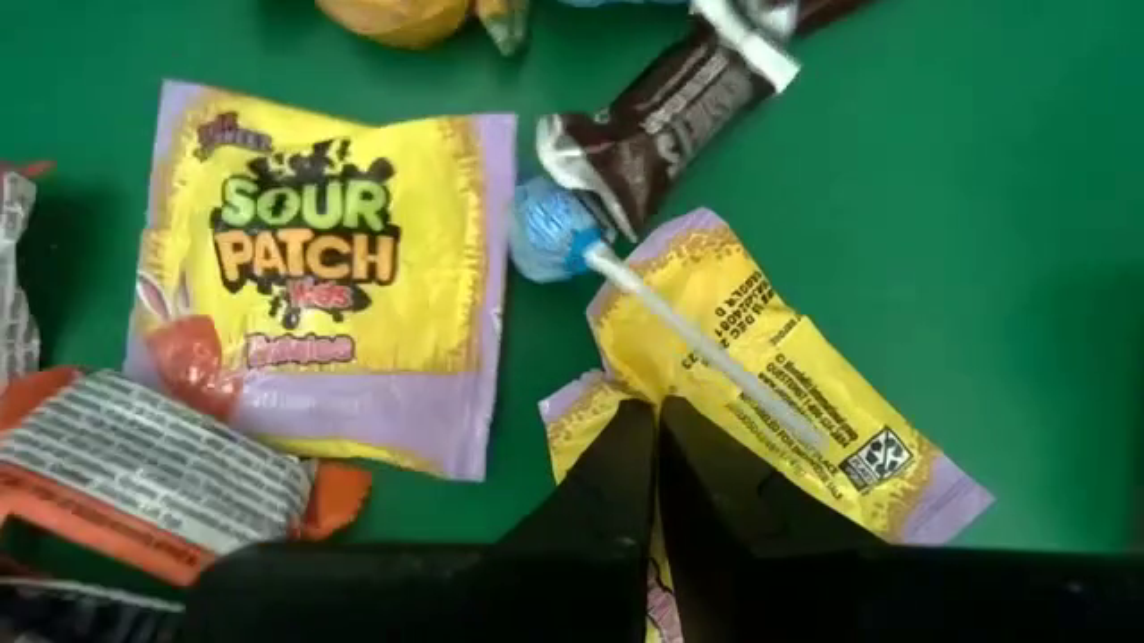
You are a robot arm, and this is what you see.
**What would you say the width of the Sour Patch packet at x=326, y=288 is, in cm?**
Just about 7.9 cm.

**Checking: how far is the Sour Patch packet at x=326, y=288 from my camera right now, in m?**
The depth is 0.123 m.

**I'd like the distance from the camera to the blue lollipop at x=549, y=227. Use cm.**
Somewhere near 12.0 cm.

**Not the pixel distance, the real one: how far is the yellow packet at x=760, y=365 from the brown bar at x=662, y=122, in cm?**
The distance is about 5.6 cm.

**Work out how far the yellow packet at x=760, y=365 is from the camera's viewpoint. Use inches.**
Depth: 4.5 in.

